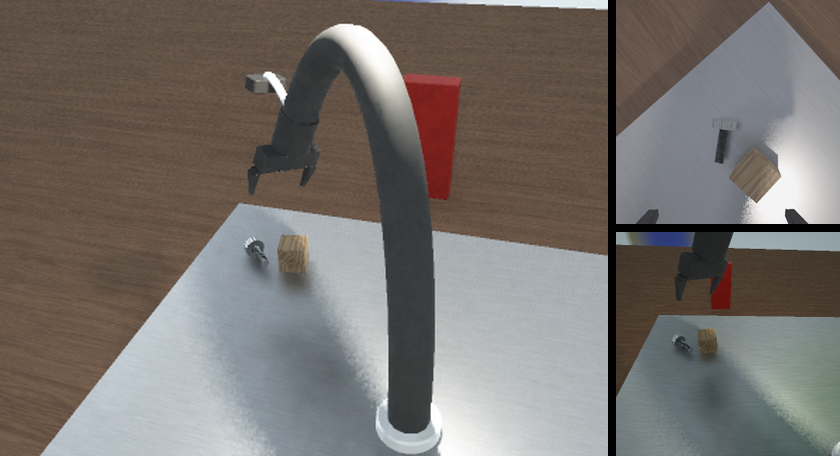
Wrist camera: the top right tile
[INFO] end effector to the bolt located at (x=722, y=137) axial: 15 centimeters
